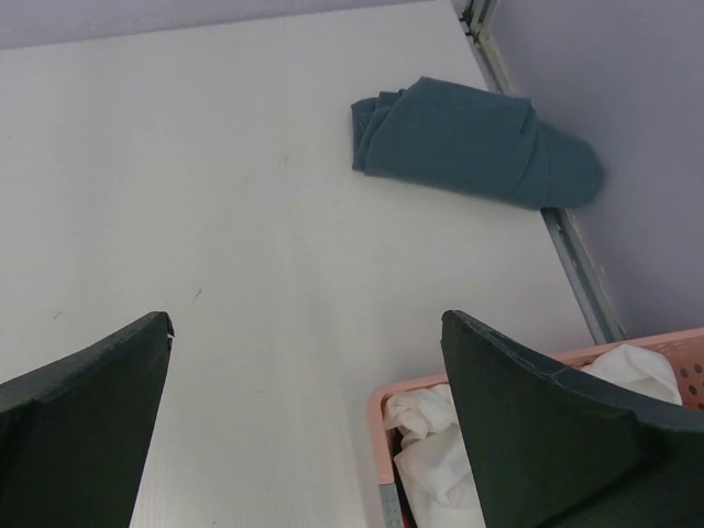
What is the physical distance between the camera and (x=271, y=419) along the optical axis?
0.408 metres

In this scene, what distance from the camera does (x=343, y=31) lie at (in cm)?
63.9

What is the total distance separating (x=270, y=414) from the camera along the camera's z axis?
410mm

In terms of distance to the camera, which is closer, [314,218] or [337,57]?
[314,218]

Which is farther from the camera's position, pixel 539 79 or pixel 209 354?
pixel 539 79

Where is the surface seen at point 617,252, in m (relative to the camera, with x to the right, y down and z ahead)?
(0.272, -0.012, 0.514)

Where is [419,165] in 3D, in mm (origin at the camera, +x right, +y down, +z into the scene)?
(70, -103, 507)

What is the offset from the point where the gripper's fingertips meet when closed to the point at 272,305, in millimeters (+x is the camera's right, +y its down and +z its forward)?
(-62, 22, 305)

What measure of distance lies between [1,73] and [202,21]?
0.269 m

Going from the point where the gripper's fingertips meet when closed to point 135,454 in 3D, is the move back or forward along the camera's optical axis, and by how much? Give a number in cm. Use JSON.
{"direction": "back", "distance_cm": 3.4}

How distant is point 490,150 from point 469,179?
3.7 cm

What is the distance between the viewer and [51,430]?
0.250 feet

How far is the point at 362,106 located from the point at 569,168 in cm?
23.1

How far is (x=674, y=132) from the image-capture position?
427 mm

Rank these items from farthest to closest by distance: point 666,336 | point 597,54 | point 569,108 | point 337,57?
1. point 337,57
2. point 569,108
3. point 597,54
4. point 666,336

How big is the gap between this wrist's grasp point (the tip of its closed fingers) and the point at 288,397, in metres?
0.290

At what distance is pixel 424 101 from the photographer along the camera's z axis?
0.521m

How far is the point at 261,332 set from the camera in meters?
0.441

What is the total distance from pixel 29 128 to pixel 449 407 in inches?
22.03

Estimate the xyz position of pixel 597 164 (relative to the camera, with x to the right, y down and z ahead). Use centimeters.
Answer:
(25.3, -10.3, 51.6)

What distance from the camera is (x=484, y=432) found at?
0.117 m

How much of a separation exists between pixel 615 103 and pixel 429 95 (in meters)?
0.179

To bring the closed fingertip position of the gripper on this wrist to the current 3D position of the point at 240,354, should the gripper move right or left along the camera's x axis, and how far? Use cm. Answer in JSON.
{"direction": "left", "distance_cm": 8.8}

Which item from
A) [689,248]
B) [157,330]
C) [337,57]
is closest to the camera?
[157,330]

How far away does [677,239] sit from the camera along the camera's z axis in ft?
1.451

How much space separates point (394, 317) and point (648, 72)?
31.3 cm
